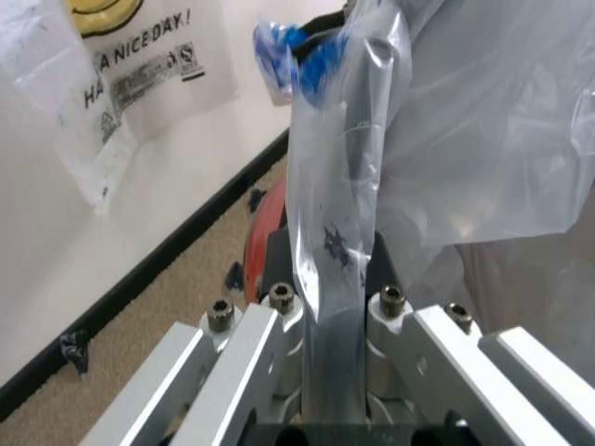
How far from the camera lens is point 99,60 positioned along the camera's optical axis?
39.7 cm

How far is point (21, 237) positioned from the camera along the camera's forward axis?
42.7 centimetres

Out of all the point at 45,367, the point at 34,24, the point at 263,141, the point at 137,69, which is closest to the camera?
the point at 34,24

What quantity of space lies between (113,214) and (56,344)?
206 mm

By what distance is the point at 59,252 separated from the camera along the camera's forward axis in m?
0.474

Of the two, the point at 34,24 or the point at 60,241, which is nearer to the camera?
the point at 34,24

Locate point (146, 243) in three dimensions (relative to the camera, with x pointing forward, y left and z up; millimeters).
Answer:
(588, 293, -29)

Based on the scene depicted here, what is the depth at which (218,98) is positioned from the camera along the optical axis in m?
0.521

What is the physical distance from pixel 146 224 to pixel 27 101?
0.897 feet

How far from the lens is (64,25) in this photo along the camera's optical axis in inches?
12.87

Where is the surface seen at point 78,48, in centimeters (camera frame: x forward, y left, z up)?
(34.5, 25.1, 15.1)

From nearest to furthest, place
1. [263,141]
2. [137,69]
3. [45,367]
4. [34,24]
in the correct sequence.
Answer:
[34,24], [137,69], [45,367], [263,141]

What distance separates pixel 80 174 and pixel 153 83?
149 mm

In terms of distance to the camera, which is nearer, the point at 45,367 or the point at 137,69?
the point at 137,69

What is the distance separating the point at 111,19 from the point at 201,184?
0.282 m

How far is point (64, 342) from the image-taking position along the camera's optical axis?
0.534 meters

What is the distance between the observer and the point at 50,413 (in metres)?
0.520

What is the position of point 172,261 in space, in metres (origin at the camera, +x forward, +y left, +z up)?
(0.646, 0.266, -0.060)

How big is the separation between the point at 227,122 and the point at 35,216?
1.081ft

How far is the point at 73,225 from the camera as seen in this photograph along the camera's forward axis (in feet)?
1.551

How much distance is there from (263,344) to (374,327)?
36 mm

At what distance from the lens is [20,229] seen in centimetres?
42.2

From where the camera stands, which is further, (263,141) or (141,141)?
(263,141)
